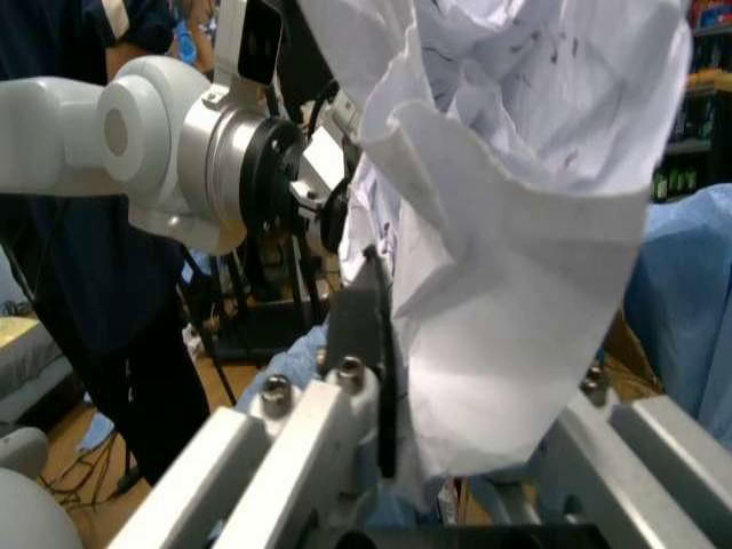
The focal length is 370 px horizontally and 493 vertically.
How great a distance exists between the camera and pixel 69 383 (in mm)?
2112

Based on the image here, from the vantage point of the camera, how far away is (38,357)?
2015mm

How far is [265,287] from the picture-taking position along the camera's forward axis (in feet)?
8.382

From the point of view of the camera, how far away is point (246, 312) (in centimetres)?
238.5

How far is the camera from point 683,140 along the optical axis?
2083 mm

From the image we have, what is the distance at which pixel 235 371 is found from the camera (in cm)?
202.7

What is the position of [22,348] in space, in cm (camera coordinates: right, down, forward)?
(-181.2, 28.6, 195.0)

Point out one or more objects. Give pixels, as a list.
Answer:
- crumpled white paper [515, 195]

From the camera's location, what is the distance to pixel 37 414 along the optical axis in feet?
6.511

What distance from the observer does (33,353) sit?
1.999m
